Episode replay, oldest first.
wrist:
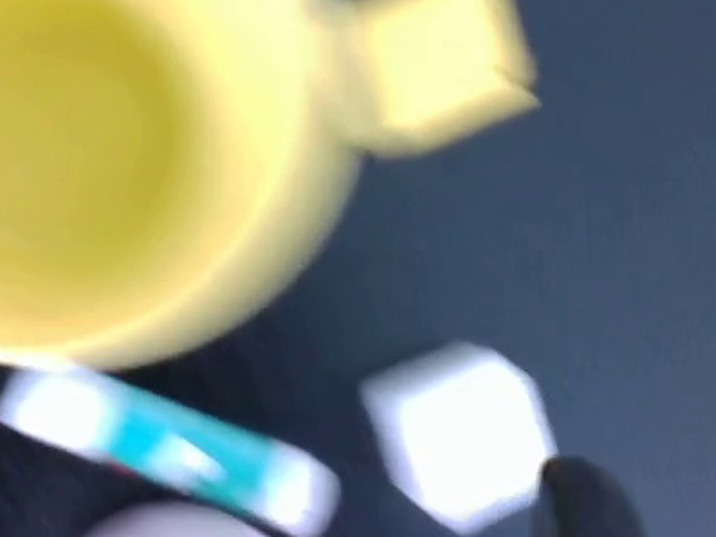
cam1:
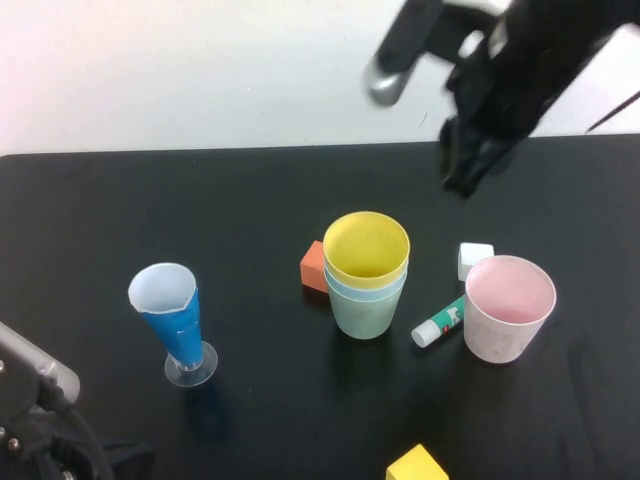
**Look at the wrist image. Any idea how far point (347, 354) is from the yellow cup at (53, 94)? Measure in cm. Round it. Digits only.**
10

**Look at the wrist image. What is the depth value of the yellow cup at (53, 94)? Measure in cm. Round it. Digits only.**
26

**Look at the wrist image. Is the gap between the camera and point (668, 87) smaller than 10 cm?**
no

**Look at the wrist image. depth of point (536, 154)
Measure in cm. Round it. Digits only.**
30

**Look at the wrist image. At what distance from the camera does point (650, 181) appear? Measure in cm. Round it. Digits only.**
32

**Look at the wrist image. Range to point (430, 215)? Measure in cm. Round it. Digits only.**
30

